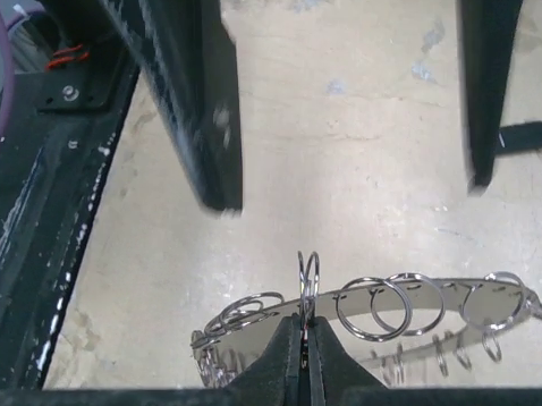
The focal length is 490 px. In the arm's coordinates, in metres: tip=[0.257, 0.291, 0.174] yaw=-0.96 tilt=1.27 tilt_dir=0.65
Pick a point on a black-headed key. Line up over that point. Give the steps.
Black-headed key: at (525, 136)
Going straight down, the gripper lands at: (347, 388)
Gap right in the image ≈ 0.132 m
Gap up in the image ≈ 0.165 m
Image right, in the arm's axes = (cos(yaw), sin(yaw)) = (cos(-0.96), sin(-0.96)) = (0.574, -0.819)
Image up, in the arm's axes = (-sin(yaw), cos(yaw)) = (0.819, 0.574)
Move = gap right × image right + gap up × image up = 0.132 × (0.574, -0.819) + 0.165 × (0.819, 0.574) = (0.211, -0.013) m
New position = tip + move = (0.257, 0.291) + (0.211, -0.013) = (0.468, 0.278) m
Length of the move = √(0.211² + (-0.013)²) = 0.211 m
Lined up to begin with (within 0.02 m)? 0.211 ≥ 0.02, so no
